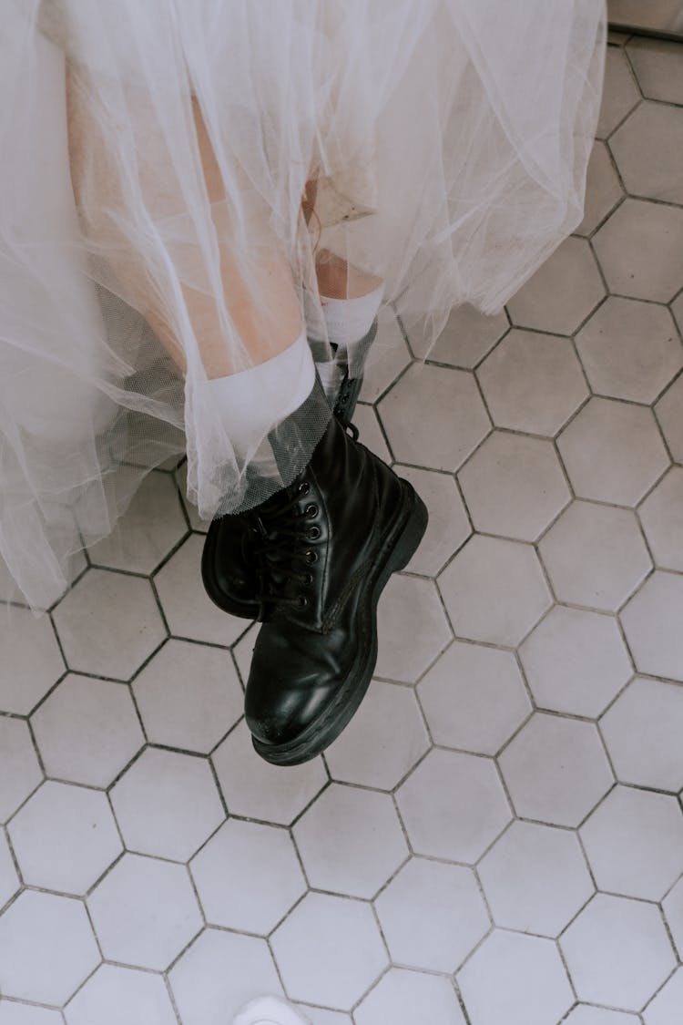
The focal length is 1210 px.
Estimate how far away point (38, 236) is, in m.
0.780
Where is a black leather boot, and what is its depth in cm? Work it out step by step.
Location: (325, 592)
Edge pixels: (281, 762), (361, 445)
Size in pixels = √((361 - 281)² + (762 - 445)²) = 327 px
True size ≈ 27.4 cm
Depth = focal length · true size / size in pixels = 1210 · 27.4 / 327 = 101.4 cm
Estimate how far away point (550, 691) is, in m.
1.196
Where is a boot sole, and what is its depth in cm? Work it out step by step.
Location: (364, 661)
Edge pixels: (295, 764), (422, 502)
Size in pixels = √((422 - 295)² + (764 - 502)²) = 291 px
True size ≈ 25.2 cm
Depth = focal length · true size / size in pixels = 1210 · 25.2 / 291 = 104.8 cm
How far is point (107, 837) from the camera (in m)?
1.183
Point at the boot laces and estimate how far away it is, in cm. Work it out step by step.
Location: (285, 550)
Edge pixels: (278, 609), (293, 485)
Size in pixels = √((293 - 278)² + (609 - 485)²) = 125 px
True size ≈ 10.4 cm
Depth = focal length · true size / size in pixels = 1210 · 10.4 / 125 = 100.7 cm
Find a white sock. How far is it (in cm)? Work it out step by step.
Location: (263, 394)
Edge pixels: (225, 431), (310, 352)
Size in pixels = √((310 - 225)² + (431 - 352)²) = 116 px
True size ≈ 7.8 cm
Depth = focal length · true size / size in pixels = 1210 · 7.8 / 116 = 81.4 cm
